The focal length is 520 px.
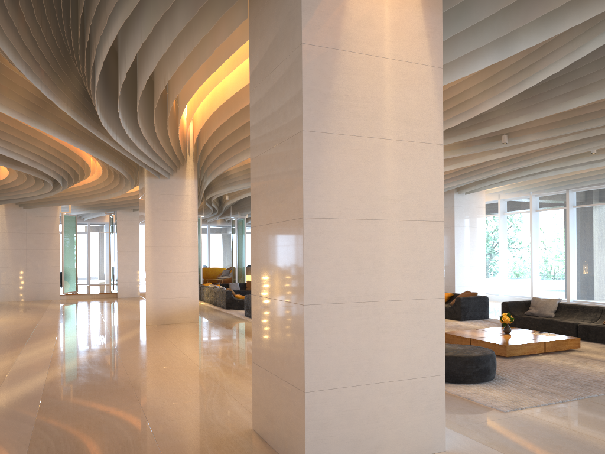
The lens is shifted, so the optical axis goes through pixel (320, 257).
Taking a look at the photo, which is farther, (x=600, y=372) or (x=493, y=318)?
(x=493, y=318)

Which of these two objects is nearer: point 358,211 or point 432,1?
point 358,211

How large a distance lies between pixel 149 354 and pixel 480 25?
271 inches

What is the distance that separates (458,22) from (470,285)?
1261 centimetres

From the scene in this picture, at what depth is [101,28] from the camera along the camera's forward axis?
465cm

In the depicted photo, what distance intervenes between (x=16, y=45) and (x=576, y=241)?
14.9m

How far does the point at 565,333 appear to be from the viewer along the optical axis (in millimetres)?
9865

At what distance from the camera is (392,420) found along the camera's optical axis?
4.06m

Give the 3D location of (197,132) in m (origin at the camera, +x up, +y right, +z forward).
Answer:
(2.40, -2.37, 10.05)

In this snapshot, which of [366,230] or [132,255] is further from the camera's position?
[132,255]

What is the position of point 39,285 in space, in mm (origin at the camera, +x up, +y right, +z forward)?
(-1101, -10854, 20213)

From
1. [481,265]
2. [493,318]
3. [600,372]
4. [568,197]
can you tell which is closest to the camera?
[600,372]

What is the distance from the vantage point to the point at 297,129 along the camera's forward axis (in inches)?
151

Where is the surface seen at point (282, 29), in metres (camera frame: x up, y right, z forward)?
(1.78, -0.30, 4.09)

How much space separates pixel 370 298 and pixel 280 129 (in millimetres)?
1502

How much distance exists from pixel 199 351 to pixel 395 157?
6014 millimetres

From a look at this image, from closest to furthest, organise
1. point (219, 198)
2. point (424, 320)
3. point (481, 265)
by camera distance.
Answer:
point (424, 320) < point (481, 265) < point (219, 198)

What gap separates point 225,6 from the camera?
4605 millimetres

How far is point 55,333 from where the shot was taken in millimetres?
11285

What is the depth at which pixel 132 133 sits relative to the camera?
883 centimetres

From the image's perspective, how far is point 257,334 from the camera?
471 cm

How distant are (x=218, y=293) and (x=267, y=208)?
12657 mm

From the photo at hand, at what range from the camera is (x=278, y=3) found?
4169 mm
